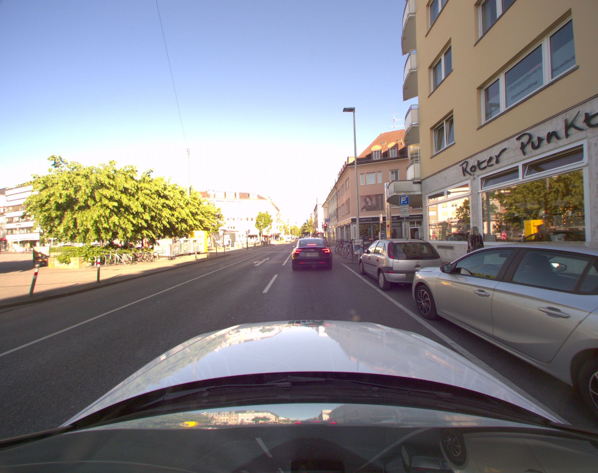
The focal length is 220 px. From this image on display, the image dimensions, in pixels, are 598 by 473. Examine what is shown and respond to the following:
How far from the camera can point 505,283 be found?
8.42 feet

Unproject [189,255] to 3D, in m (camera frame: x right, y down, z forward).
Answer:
(-10.77, 1.94, 21.30)

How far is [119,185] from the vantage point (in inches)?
589

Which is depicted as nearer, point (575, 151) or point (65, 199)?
point (575, 151)

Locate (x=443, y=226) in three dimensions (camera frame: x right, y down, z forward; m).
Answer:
(7.54, -0.47, 12.02)

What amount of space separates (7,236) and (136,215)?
96089 mm

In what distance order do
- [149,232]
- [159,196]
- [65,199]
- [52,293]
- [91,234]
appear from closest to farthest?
1. [52,293]
2. [65,199]
3. [91,234]
4. [149,232]
5. [159,196]

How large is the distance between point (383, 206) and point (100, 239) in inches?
1130

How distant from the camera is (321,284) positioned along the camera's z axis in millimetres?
7096

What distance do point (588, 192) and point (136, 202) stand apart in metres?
21.2

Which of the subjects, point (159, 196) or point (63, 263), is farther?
point (159, 196)

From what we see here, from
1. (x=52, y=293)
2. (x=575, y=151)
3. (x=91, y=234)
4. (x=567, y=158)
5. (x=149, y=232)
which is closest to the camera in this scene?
(x=575, y=151)

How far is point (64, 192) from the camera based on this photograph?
12075mm

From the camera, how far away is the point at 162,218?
60.3ft

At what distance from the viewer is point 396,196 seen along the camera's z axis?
43.7 feet

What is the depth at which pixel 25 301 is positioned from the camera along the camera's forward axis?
6.29 m

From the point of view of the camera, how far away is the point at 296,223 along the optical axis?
68909mm

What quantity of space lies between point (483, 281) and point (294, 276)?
20.8ft

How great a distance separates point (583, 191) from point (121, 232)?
20.6 metres

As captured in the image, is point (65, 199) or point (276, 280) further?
point (65, 199)

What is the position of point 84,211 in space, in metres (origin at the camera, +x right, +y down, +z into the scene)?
(-13.64, -1.46, 13.96)

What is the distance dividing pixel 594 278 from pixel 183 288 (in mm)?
8410

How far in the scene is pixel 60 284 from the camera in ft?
29.0
